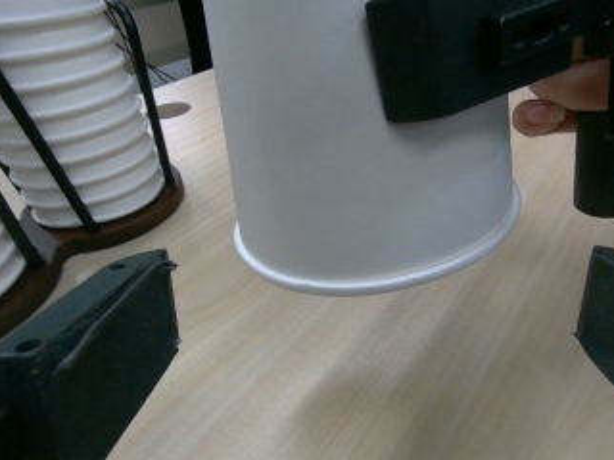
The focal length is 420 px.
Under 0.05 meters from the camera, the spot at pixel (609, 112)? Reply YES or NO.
NO.

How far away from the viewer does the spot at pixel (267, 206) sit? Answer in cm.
Around 10.9 centimeters.

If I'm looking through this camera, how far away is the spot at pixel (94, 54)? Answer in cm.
Around 23.4 centimeters.

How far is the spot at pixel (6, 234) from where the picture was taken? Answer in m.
Around 0.227 meters.

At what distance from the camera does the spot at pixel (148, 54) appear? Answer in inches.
Around 63.3 inches.

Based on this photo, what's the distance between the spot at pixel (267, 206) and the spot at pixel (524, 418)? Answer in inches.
Around 5.1 inches.

